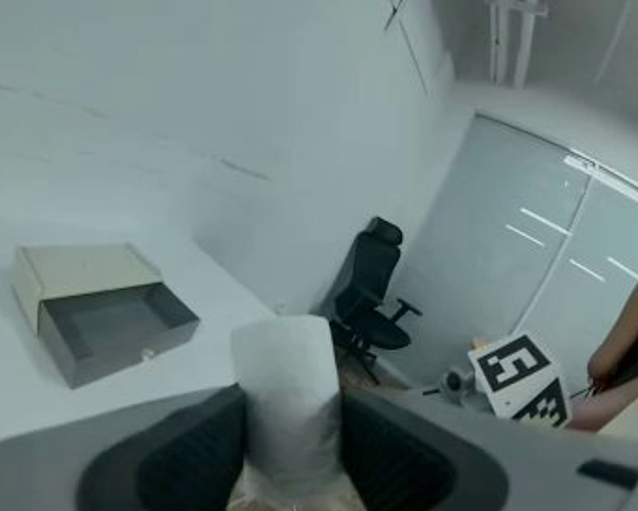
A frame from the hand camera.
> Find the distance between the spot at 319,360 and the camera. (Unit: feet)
about 0.3 feet
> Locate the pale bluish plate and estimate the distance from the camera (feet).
The camera can't see the pale bluish plate from here.
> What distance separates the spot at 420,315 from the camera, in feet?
about 7.7 feet
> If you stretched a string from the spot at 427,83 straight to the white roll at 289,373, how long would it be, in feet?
about 7.9 feet
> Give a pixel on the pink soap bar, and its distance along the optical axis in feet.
No pink soap bar in view, so I can't say.
